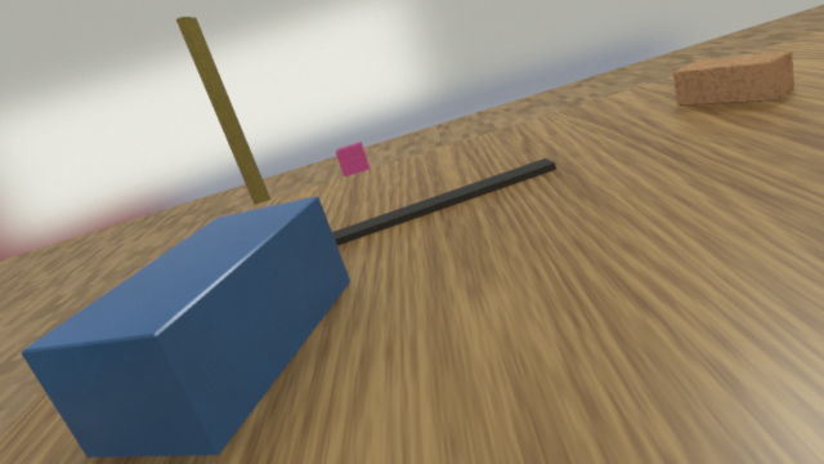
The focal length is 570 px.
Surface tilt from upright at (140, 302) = 90 deg
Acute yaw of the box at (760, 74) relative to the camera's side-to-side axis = 57 deg
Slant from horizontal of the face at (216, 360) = 90 deg
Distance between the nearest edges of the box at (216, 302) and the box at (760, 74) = 27.7 cm
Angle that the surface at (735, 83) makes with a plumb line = 0 deg
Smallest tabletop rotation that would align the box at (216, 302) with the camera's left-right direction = 73 deg
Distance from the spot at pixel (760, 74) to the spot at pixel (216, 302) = 34.7 cm
